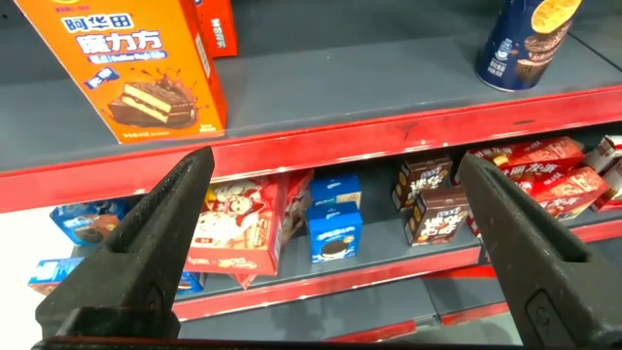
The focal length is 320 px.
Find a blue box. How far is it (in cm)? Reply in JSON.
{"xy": [333, 220], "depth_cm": 57.1}
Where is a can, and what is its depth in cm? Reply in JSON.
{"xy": [535, 20], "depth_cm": 28.2}
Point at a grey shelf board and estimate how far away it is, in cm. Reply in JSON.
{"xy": [346, 59], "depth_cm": 37.9}
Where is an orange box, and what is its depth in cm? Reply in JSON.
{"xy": [126, 44], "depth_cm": 22.8}
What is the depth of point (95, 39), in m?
0.222
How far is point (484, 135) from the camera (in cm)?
34.1
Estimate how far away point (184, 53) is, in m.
0.239
